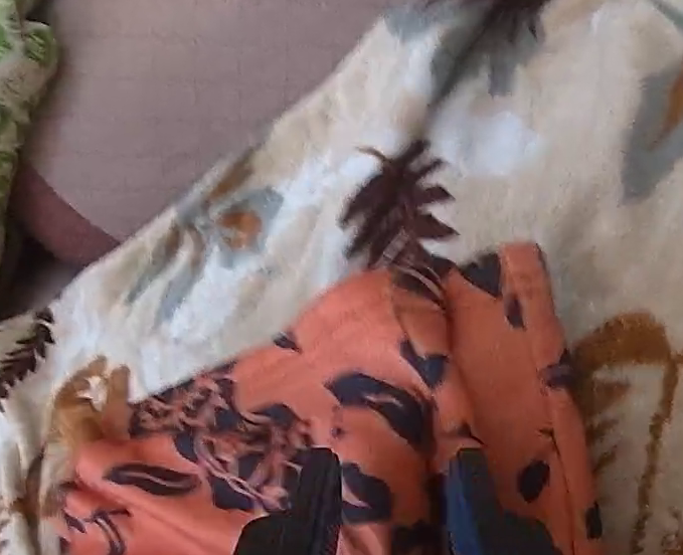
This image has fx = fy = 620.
**Can you tell me whether the spot at pixel (159, 209) or the spot at pixel (524, 11) is closer to the camera?**
the spot at pixel (524, 11)

**How far away from the viewer does the spot at pixel (594, 466) sit?**
17.8 cm

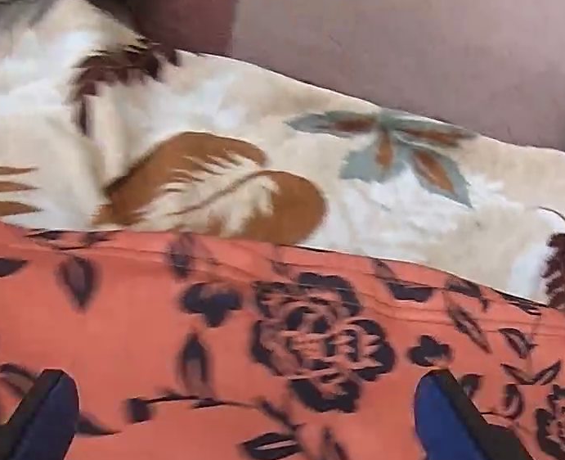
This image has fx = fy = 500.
**Can you tell me whether the spot at pixel (495, 303) or the spot at pixel (549, 146) is closer to the camera?**
the spot at pixel (495, 303)

**How far away from the viewer does the spot at pixel (31, 108) sit?**
30.3 cm

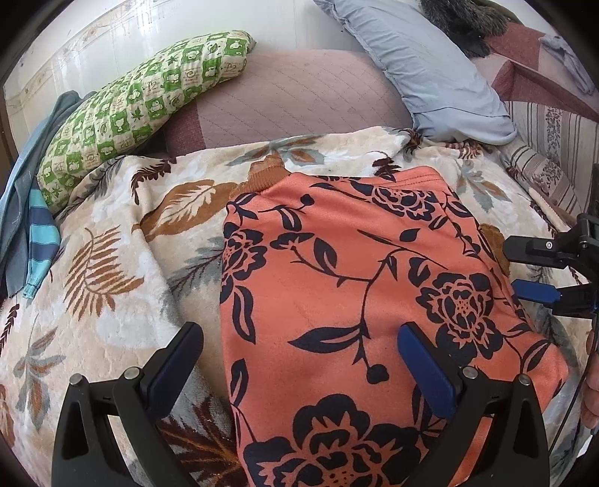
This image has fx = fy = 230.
**Can you tell me whether the spot at pixel (201, 202) or the spot at pixel (306, 263) is closer to the camera?**
the spot at pixel (306, 263)

**How far away from the viewer does the spot at pixel (288, 109) sit?**
38.9 cm

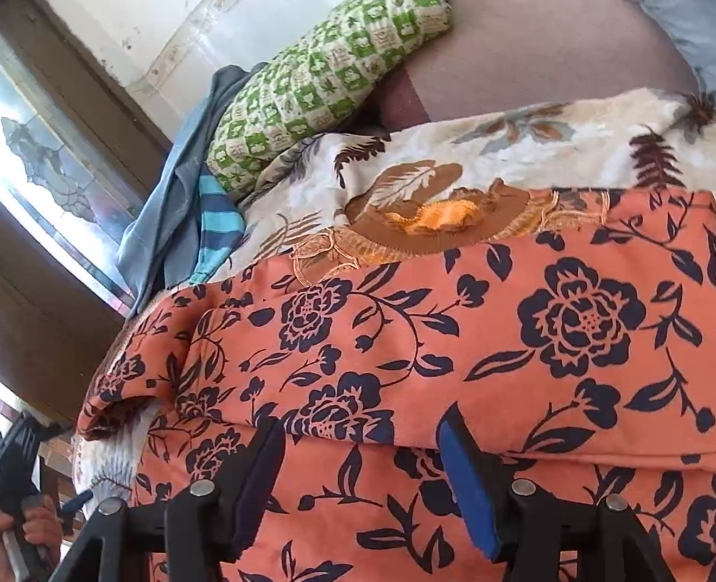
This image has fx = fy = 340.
**Can you tell me whether the spot at pixel (588, 480) or the spot at pixel (294, 524) is closer to the camera?**
the spot at pixel (588, 480)

**How far away from the viewer does the spot at pixel (473, 317) sit?**
18.5 cm

